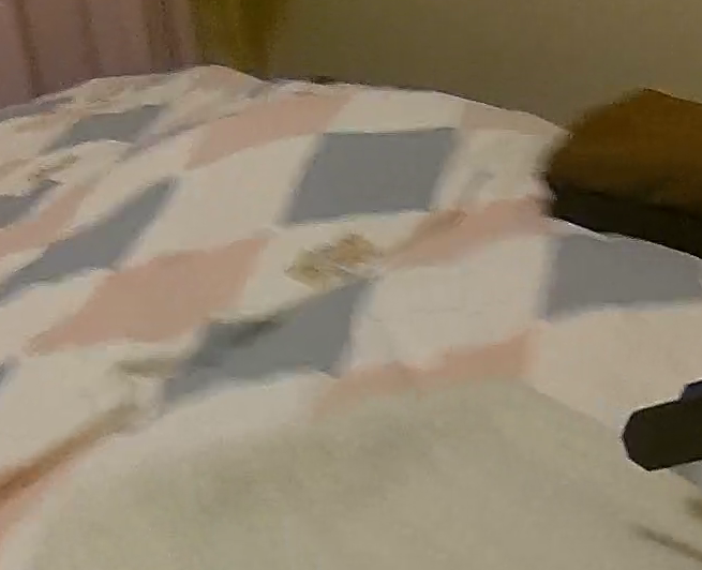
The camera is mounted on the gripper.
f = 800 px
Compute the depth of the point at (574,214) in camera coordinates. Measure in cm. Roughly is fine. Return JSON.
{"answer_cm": 68}

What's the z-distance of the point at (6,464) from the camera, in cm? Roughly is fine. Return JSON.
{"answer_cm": 43}

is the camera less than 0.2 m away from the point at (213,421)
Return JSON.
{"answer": false}

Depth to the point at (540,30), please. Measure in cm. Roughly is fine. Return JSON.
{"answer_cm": 179}

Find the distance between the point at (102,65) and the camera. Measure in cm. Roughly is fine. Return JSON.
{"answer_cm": 203}

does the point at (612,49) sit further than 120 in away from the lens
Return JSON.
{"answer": false}

